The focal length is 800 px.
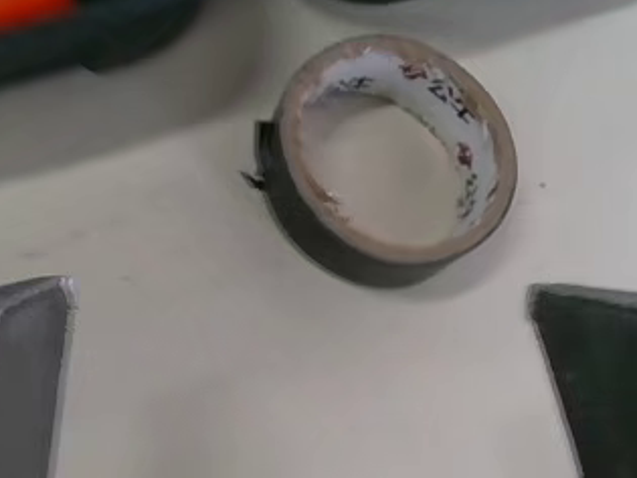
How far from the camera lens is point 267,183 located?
17.3cm

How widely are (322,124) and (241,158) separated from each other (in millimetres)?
20

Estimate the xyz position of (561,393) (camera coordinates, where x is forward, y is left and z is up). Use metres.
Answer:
(0.103, -0.031, -0.020)

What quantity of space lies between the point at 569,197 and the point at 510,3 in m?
0.053

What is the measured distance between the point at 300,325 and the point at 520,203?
62mm

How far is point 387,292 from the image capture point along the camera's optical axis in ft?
0.577

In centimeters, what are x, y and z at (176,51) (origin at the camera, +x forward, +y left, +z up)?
(18.3, 3.3, 4.3)

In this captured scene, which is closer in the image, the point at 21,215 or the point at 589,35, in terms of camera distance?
the point at 21,215

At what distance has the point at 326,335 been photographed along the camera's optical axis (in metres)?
0.168

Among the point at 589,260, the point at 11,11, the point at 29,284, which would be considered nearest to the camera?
the point at 29,284

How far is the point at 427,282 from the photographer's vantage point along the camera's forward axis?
180 mm

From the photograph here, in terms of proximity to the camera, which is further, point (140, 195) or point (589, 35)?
point (589, 35)

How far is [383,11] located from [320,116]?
0.121ft

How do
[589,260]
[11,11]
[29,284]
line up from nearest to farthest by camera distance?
[29,284], [11,11], [589,260]

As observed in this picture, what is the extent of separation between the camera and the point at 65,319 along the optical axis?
0.101m

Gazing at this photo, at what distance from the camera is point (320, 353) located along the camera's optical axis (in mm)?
165

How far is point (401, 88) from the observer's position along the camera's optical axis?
0.611 ft

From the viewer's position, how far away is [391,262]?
16.2cm

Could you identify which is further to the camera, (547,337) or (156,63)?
(156,63)

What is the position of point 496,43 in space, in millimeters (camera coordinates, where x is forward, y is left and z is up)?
(205, -44, 48)

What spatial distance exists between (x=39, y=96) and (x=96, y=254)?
0.038 m

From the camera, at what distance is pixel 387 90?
0.187m

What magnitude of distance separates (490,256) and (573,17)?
0.072 metres
